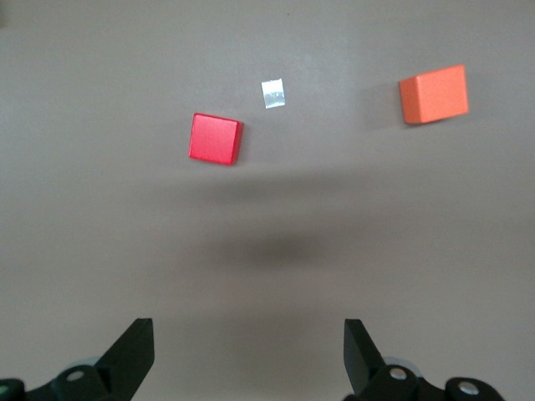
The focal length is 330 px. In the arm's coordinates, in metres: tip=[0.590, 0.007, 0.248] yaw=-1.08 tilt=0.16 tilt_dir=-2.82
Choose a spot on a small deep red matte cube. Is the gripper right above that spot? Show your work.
Small deep red matte cube: at (216, 135)
Spot straight below the gripper: (267, 203)
Gap right in the picture ≈ -0.052 m
Gap up in the picture ≈ 0.087 m
Picture right, in the arm's axes = (cos(yaw), sin(yaw)) = (cos(-1.08), sin(-1.08)) = (0.471, -0.882)
Picture up, in the arm's axes = (-sin(yaw), cos(yaw)) = (0.882, 0.471)
Move = gap right × picture right + gap up × picture up = -0.052 × (0.471, -0.882) + 0.087 × (0.882, 0.471) = (0.052, 0.087) m
Goal = tip + move = (0.590, 0.007) + (0.052, 0.087) = (0.642, 0.094) m
Length of the move = √(0.052² + 0.087²) = 0.101 m
Lined up (within 0.02 m)? 0.101 ≥ 0.02, so no
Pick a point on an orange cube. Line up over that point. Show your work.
Orange cube: at (433, 95)
Spot straight below the gripper: (267, 203)
Gap right in the picture ≈ 0.177 m
Gap up in the picture ≈ 0.125 m
Picture right, in the arm's axes = (cos(yaw), sin(yaw)) = (cos(-1.08), sin(-1.08)) = (0.471, -0.882)
Picture up, in the arm's axes = (-sin(yaw), cos(yaw)) = (0.882, 0.471)
Move = gap right × picture right + gap up × picture up = 0.177 × (0.471, -0.882) + 0.125 × (0.882, 0.471) = (0.194, -0.097) m
Goal = tip + move = (0.590, 0.007) + (0.194, -0.097) = (0.784, -0.090) m
Length of the move = √(0.194² + (-0.097)²) = 0.217 m
Lined up to begin with (within 0.02 m)? 0.217 ≥ 0.02, so no
